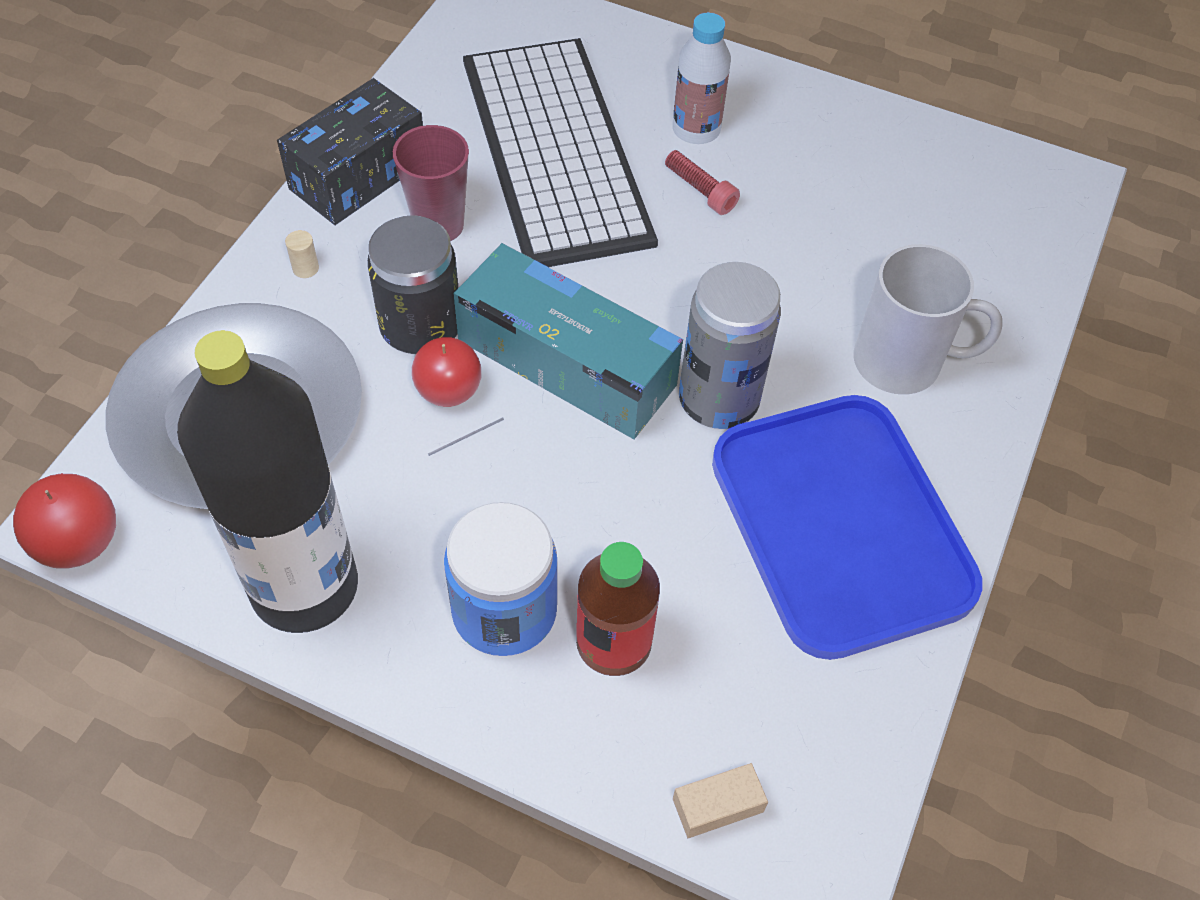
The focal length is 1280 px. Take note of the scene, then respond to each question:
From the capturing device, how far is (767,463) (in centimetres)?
111.2

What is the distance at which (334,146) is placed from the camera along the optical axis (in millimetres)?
1214

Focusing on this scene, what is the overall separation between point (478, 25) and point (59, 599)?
38.53 inches

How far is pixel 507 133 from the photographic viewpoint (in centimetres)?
130.2

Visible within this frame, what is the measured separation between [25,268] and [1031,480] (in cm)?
162.9

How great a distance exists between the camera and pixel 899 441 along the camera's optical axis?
111.8cm

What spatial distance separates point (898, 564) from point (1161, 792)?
0.853 m

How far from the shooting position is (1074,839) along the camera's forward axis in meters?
1.633

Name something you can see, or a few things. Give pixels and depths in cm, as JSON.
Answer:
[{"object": "bottle", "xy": [702, 82], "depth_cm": 125.8}]

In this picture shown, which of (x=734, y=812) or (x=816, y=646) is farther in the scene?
(x=816, y=646)

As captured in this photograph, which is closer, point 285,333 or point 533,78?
point 285,333

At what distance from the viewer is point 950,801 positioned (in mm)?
1655

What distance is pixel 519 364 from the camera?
114.4 cm

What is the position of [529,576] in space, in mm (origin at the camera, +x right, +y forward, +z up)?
(-51, 929, -92)

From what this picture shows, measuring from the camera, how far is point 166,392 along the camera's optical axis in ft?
3.708

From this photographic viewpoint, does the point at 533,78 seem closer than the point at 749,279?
No

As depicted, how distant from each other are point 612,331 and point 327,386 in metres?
0.258

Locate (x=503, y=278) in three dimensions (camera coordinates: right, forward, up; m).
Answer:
(-0.085, 1.130, 0.151)
